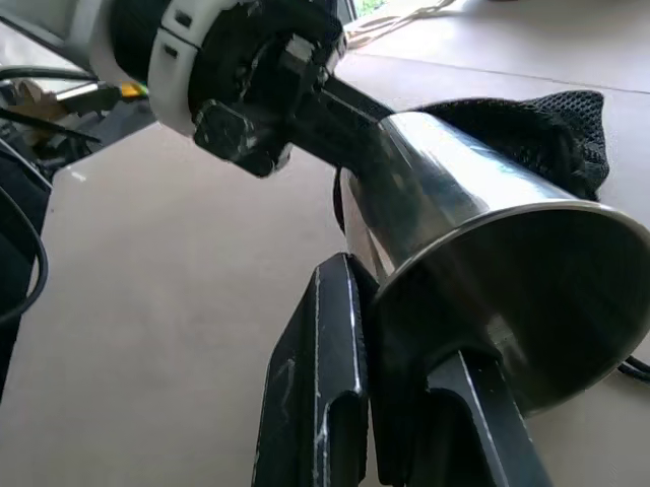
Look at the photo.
Query: Any idea how far pixel (145,40) is from pixel (631,321) in cm?
Result: Around 14.5 cm, point to point.
Query: Checking: how far is pixel (631,321) from my camera right now in cm?
Result: It's about 8.3 cm away.
Query: depth of pixel (145,40)
[cm]
Result: The depth is 11.9 cm.
Query: Say which is nearer to the lens: pixel (330,33) or pixel (634,252).
Result: Pixel (634,252), I think.
Query: Checking: how far is pixel (44,16) from pixel (634,252) in cm?
Result: Best guess: 16.6 cm.
